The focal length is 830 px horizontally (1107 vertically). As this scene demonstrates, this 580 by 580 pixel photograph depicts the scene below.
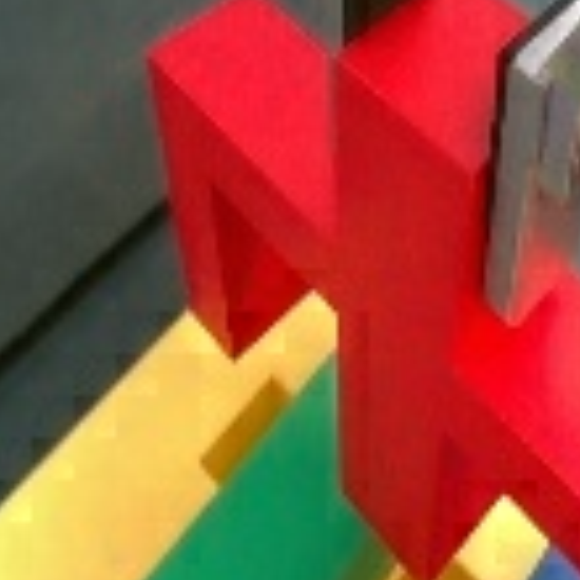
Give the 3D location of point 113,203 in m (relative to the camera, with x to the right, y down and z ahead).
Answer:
(-0.074, -0.027, 0.364)

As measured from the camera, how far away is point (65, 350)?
350 mm

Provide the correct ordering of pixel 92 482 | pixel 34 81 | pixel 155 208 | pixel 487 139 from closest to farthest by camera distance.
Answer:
pixel 487 139 < pixel 92 482 < pixel 34 81 < pixel 155 208

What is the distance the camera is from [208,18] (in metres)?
0.200

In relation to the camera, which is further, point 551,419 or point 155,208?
point 155,208

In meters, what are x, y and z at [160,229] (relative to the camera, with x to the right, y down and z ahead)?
(-0.056, -0.020, 0.379)

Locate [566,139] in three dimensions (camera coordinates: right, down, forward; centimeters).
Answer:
(3.7, -1.5, 10.7)

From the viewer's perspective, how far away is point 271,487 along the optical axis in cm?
22.1

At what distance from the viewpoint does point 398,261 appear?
14.4cm

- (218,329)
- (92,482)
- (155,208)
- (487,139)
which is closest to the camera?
(487,139)

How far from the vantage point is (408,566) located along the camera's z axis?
0.625 feet

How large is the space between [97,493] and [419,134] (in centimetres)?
16.3

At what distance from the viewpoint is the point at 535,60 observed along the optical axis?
0.108 meters

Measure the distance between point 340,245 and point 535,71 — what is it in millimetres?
59

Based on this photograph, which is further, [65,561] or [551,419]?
[65,561]

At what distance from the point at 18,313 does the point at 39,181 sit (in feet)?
0.133

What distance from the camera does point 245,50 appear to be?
0.194 meters

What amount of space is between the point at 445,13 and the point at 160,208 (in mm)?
258

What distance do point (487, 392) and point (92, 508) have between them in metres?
0.149

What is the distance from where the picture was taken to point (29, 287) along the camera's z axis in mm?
347

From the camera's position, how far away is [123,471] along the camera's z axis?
10.13 inches

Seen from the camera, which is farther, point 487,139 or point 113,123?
point 113,123
